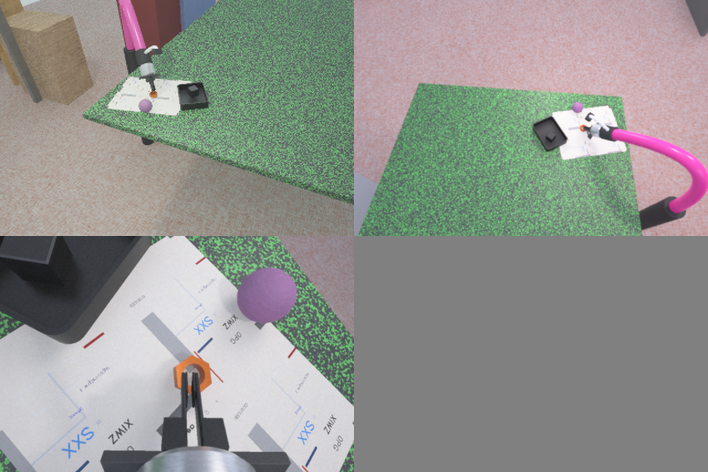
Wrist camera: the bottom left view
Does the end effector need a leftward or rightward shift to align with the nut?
My answer: right.
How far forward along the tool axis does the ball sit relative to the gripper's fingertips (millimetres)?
I'd say 47 mm.
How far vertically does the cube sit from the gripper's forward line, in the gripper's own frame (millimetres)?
Just 95 mm up.
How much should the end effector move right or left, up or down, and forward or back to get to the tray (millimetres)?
Approximately 107 mm to the left, 101 mm up and 109 mm forward.
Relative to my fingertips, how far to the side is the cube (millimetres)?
123 mm to the left.
